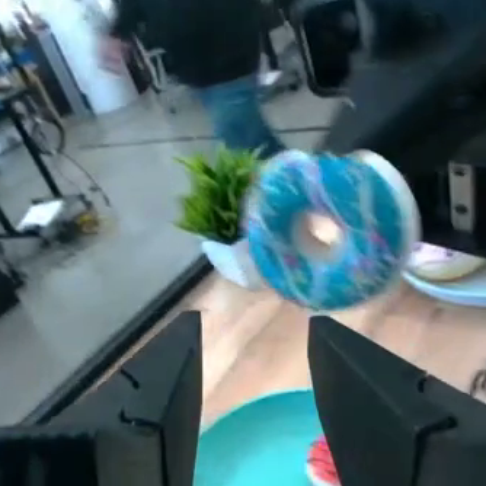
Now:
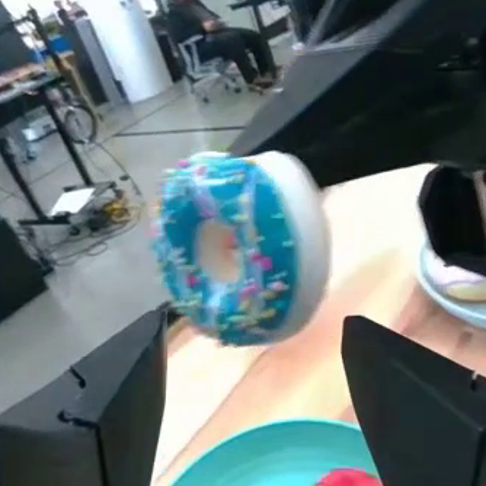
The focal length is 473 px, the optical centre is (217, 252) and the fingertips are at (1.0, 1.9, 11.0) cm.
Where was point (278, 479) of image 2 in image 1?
[274, 444]
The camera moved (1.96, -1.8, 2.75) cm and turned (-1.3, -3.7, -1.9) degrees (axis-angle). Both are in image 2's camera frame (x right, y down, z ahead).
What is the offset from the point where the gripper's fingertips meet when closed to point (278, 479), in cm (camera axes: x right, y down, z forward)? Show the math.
In image 1: (274, 444)
Lens distortion: small
With the camera's turn undone = (274, 444) rotated by (1.3, 3.7, 1.9) degrees = (298, 436)
Parallax in y = 436 - 479 = -43 px
Pixels from centre = 436 - 252 = 184 px
Depth = (focal length * move down - pixels from centre * move ahead) / parallax = (473 * (-1.8) - 184 * 2.75) / (-43) = (-851.4 - 506) / (-43) = -1357.4 / (-43) = 31.6 cm
Right of the camera = (x - centre x) * depth / focal length = (278 - 217) * 31.6 / 473 = 4.1 cm
Down from the camera = (y - centre y) * depth / focal length = (479 - 252) * 31.6 / 473 = 15.2 cm
From the fingertips = (right, down, depth) - fingertips = (4.1, 15.2, 31.6) - (1.0, 1.9, 11.0) = (3.1, 13.3, 20.6) cm
Is that point where the fingertips would close? no
